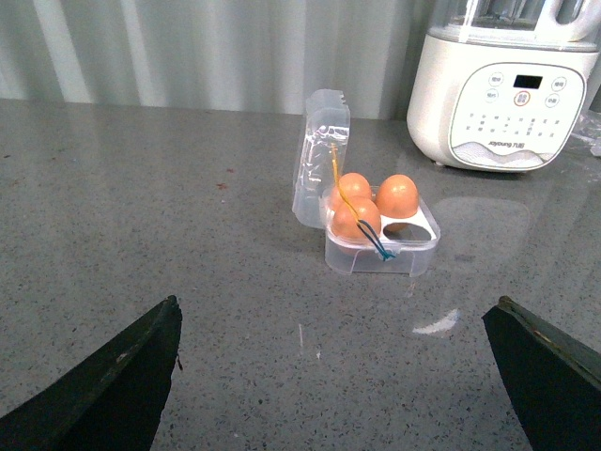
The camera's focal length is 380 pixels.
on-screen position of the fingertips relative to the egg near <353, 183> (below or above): Below.
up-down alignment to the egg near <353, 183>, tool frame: Down: 0.07m.
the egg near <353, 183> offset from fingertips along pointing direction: 0.24m.
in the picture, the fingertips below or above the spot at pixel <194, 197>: Below.
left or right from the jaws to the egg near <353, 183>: Right.
